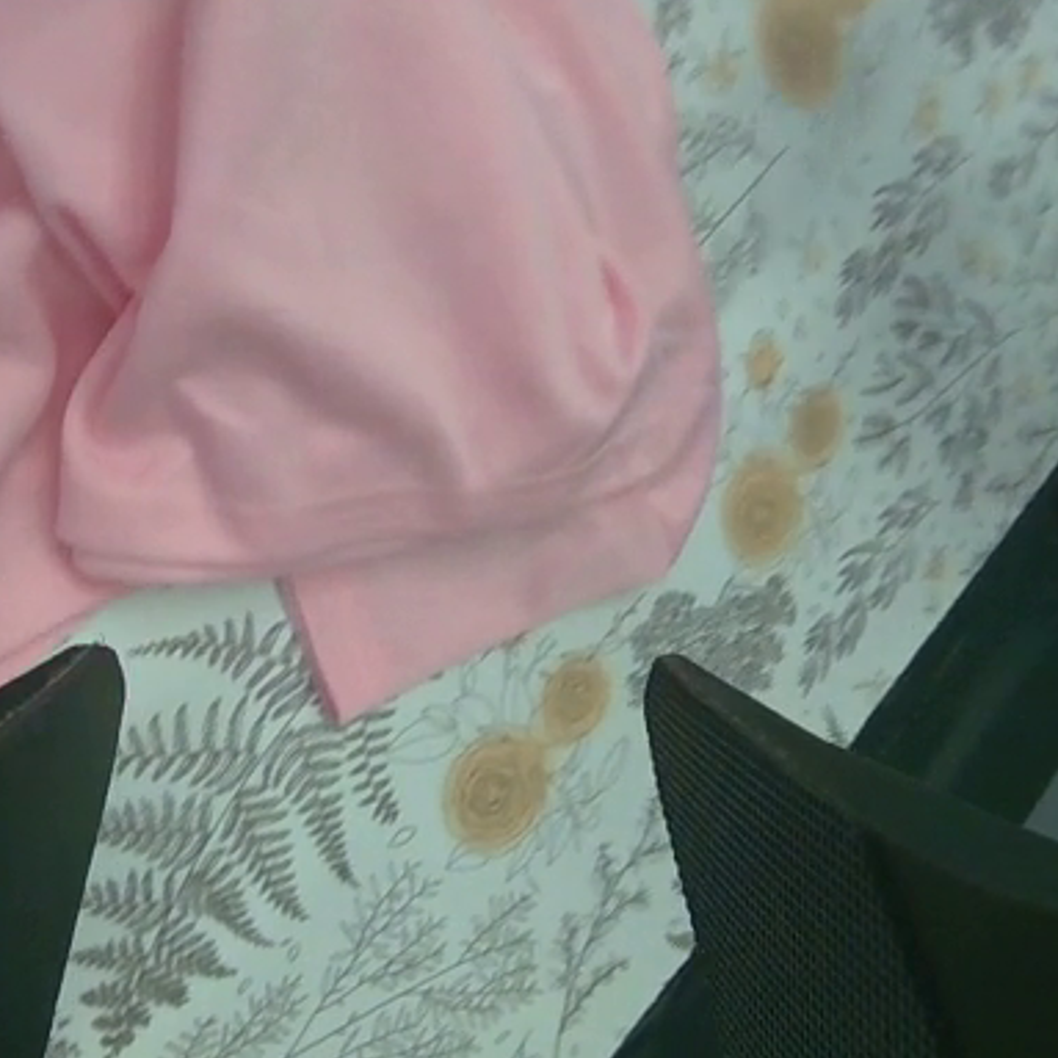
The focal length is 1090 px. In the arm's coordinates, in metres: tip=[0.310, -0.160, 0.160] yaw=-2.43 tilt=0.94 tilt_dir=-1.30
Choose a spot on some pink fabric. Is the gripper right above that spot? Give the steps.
Pink fabric: pixel (164, 227)
Spot straight below the gripper: (95, 587)
Error right in the picture ≈ 0.003 m
Error up in the picture ≈ 0.080 m
Picture right, in the arm's axes = (cos(yaw), sin(yaw)) = (cos(-2.43), sin(-2.43)) = (-0.757, -0.653)
Picture up, in the arm's axes = (-sin(yaw), cos(yaw)) = (0.653, -0.757)
Move = error right × picture right + error up × picture up = 0.003 × (-0.757, -0.653) + 0.080 × (0.653, -0.757) = (0.050, -0.063) m
Target = tip + move = (0.310, -0.160) + (0.050, -0.063) = (0.360, -0.223) m
Length of the move = √(0.050² + (-0.063)²) = 0.080 m
Lined up (within 0.02 m)? 0.080 ≥ 0.02, so no
